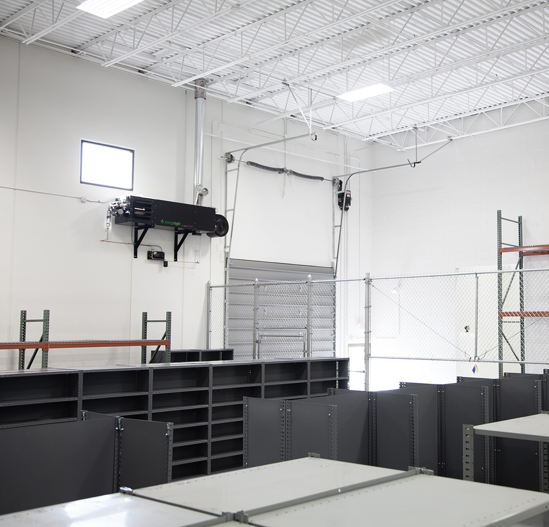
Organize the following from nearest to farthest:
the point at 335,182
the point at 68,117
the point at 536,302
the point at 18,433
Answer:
the point at 18,433 < the point at 68,117 < the point at 536,302 < the point at 335,182

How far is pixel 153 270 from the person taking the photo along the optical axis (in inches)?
394

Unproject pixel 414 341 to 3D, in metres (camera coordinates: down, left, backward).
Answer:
(1.63, -2.94, -12.70)

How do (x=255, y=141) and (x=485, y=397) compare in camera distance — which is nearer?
(x=485, y=397)

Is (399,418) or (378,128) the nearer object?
(399,418)

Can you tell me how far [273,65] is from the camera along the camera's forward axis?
1003 centimetres

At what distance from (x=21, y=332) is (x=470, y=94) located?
8.69 meters

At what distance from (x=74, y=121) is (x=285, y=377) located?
16.5ft

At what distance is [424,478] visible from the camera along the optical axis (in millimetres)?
2936

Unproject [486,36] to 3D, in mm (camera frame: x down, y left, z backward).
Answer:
(-3201, -2996, -8531)

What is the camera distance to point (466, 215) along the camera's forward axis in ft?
39.8

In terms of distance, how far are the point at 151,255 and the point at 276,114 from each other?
13.7 feet

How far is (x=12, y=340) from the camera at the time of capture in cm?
836

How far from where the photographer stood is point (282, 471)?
3061mm

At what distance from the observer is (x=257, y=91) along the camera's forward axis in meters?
10.2

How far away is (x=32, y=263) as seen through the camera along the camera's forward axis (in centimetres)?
864

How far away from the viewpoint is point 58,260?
889cm

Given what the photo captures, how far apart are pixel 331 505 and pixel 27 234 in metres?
7.35

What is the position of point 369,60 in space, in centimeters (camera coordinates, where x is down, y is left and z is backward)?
(-324, -152, -966)

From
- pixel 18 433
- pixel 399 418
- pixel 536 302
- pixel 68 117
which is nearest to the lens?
pixel 18 433

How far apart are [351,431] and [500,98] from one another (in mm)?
8087

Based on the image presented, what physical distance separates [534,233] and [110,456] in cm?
924
